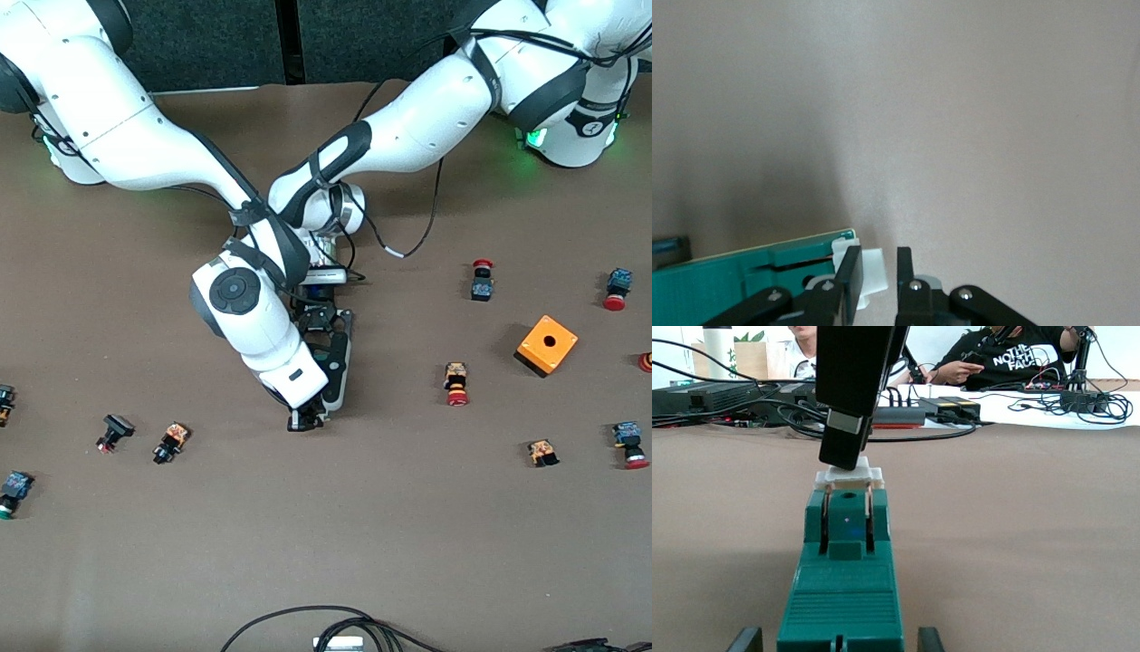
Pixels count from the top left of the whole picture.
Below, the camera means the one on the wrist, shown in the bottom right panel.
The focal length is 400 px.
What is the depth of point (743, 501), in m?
0.335
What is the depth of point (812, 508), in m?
0.192
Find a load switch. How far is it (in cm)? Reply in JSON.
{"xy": [841, 610], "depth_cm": 14.5}
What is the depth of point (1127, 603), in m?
0.197
